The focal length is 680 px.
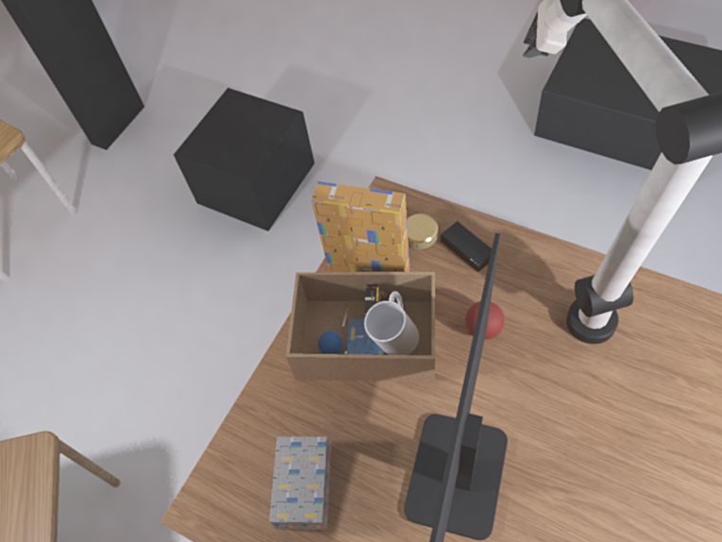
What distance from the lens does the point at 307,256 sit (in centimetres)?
263.3

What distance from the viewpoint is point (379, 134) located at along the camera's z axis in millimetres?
2926

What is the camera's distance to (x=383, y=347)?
1.40m

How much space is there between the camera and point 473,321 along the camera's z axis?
1.44m

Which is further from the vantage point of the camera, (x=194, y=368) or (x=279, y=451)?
(x=194, y=368)

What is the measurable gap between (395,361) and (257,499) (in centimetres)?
38.8

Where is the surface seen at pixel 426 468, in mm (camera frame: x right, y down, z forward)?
(128, 389, 1347)

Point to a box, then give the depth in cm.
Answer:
(466, 245), 158.5 cm

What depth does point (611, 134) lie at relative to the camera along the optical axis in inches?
103.89

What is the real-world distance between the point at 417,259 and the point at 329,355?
14.52 inches

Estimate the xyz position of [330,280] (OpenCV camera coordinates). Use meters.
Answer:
(-0.066, 0.022, 1.495)

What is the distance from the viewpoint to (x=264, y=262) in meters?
2.64

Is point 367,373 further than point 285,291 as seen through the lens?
No

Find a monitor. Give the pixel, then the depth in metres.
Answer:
(434, 448), 1.366 metres

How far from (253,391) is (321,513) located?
1.066 ft

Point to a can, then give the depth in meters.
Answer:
[421,230], 1.614 meters

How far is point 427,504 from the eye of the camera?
1.31 m

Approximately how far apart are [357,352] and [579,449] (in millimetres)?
486

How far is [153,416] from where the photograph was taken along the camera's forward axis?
7.692 ft

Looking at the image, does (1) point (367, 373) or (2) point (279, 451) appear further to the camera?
(1) point (367, 373)
